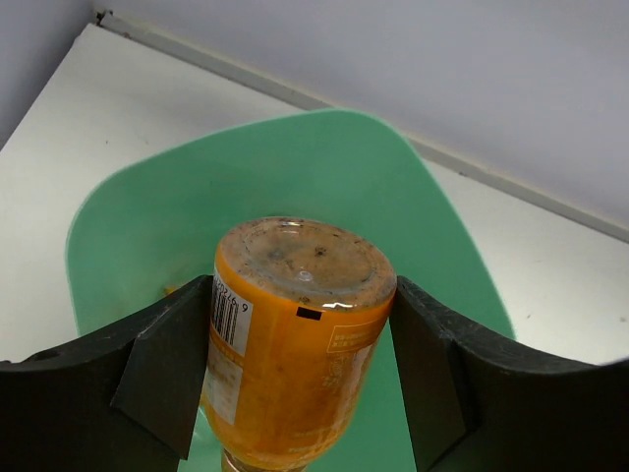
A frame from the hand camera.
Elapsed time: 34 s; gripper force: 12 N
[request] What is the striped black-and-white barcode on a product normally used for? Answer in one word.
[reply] Scanning
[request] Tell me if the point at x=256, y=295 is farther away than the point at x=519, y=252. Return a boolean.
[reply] False
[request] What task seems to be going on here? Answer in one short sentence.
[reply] A gripper seems to be moving a bottle into or out of a green container.
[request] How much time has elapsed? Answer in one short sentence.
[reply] The elapsed time is 34 s.
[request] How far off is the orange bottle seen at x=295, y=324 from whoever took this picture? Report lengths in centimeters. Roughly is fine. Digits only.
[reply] 11
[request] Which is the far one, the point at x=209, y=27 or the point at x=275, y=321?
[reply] point at x=209, y=27
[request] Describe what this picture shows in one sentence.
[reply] A black gripper holds an upside-down orange bottle with a barcode over a green container on a white surface.
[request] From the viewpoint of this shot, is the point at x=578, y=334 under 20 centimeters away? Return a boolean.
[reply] False
